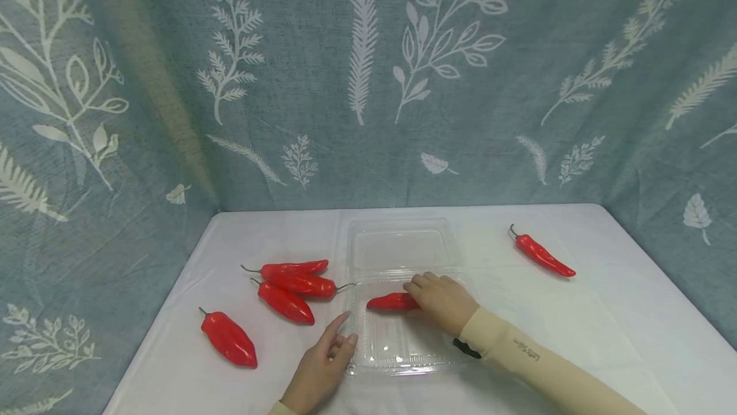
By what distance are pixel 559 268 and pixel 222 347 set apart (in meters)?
0.63

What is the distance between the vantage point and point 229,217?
2.258ft

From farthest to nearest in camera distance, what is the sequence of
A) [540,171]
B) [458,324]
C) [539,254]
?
[540,171] > [539,254] > [458,324]

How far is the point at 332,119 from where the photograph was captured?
1.759 ft

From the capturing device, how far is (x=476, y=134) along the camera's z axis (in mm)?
586

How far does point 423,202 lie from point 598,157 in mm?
404

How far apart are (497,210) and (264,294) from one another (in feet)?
1.88

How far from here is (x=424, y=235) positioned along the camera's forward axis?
2.126 feet

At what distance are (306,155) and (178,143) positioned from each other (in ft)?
0.78

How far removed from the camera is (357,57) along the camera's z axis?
1.495 feet

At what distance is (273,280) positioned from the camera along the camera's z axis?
1.718 ft

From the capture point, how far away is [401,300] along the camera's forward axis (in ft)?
1.71

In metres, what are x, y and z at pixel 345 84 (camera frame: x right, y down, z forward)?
(-0.062, -0.232, 0.489)

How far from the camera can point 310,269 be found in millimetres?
549

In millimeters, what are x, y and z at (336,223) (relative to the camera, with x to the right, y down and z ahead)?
(-106, 44, 676)

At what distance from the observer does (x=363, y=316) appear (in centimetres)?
50.9

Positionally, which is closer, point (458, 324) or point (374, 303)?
point (458, 324)

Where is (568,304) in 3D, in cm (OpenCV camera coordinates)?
(35.3, 20.4, 53.6)

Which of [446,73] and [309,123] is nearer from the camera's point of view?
[446,73]

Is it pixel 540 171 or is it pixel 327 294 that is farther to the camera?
pixel 540 171

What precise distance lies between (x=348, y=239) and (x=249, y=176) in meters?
0.27

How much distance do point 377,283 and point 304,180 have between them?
303 millimetres

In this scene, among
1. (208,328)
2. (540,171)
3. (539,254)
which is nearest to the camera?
(208,328)
